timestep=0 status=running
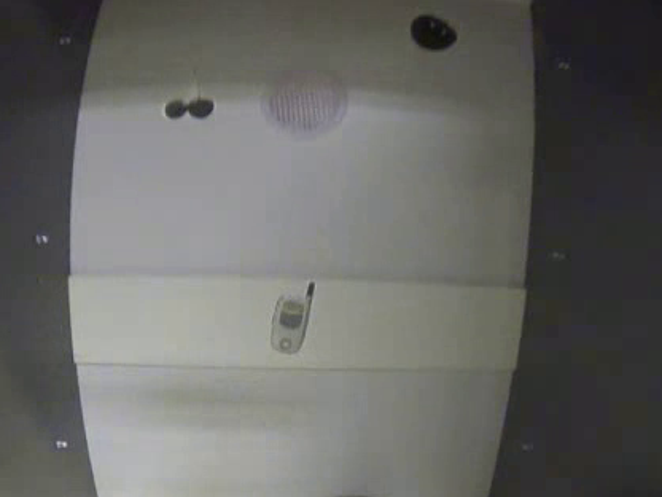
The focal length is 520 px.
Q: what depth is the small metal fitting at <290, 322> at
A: 0.369 m
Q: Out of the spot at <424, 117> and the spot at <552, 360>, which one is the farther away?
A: The spot at <424, 117>
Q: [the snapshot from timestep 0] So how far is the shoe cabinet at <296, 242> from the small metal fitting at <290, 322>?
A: 0.065 m
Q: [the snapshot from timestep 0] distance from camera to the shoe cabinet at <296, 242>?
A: 0.372 m
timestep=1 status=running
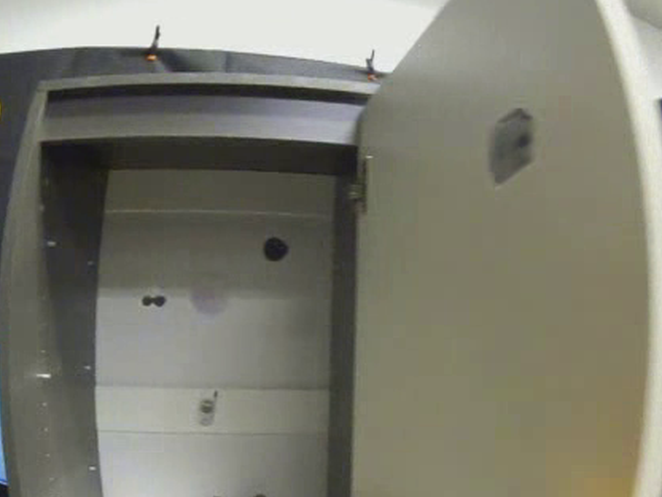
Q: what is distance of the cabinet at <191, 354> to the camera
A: 0.721 m
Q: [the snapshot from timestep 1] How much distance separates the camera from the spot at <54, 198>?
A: 0.540 m
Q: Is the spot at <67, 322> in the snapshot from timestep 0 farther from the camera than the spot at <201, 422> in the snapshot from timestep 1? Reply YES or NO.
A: NO
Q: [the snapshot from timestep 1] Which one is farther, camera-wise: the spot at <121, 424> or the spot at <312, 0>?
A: The spot at <312, 0>
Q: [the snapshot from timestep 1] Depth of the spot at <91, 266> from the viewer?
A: 0.695 m
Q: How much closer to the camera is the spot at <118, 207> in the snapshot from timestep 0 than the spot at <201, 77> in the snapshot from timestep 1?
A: 0.124 m
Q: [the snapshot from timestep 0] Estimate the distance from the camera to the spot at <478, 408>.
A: 0.385 m
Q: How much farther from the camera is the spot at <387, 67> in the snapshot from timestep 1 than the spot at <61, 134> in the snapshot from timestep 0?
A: 0.817 m
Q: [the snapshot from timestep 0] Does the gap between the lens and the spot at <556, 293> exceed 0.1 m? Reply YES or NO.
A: YES
